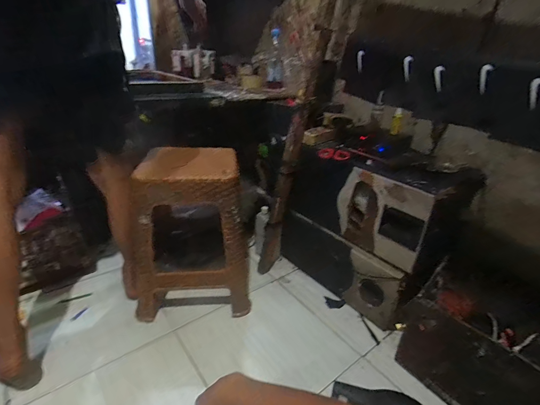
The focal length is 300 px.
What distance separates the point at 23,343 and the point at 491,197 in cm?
135.0

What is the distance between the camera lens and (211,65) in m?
1.535

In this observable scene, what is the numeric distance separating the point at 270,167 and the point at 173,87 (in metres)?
0.543

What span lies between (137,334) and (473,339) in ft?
2.976

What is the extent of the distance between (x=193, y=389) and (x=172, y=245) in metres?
0.612

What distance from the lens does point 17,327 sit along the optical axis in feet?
2.410

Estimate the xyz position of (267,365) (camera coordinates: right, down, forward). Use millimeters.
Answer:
(-6, 471, 867)

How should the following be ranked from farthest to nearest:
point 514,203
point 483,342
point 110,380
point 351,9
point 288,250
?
point 288,250, point 351,9, point 514,203, point 110,380, point 483,342

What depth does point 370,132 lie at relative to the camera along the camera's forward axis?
1.029 metres

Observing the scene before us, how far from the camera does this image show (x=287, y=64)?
4.408 feet

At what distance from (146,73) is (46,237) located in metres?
0.753

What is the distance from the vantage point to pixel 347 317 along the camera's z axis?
1011 mm

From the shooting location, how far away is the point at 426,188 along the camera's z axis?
0.759m

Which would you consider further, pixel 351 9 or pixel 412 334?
pixel 351 9

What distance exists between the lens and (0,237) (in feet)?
2.295

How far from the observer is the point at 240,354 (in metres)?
0.886

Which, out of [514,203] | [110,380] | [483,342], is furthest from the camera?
[514,203]

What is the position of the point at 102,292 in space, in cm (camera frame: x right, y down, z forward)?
(-57.4, 30.9, 102.4)

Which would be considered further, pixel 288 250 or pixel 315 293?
pixel 288 250

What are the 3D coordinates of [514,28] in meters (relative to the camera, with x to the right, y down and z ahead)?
(0.495, -0.352, 0.607)

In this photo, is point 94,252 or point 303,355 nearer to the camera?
point 303,355

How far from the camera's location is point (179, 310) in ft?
3.244

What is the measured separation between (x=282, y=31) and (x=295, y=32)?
0.081 metres
